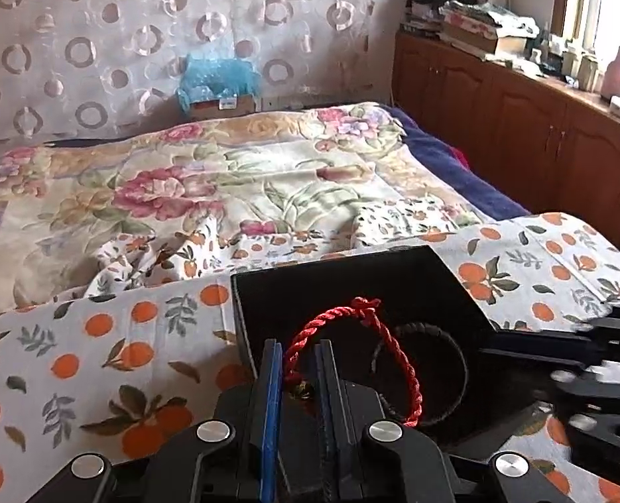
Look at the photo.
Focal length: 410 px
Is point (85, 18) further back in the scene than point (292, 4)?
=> no
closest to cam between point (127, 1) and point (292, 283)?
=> point (292, 283)
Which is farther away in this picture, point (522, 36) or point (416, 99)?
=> point (416, 99)
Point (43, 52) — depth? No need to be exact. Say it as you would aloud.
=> five feet
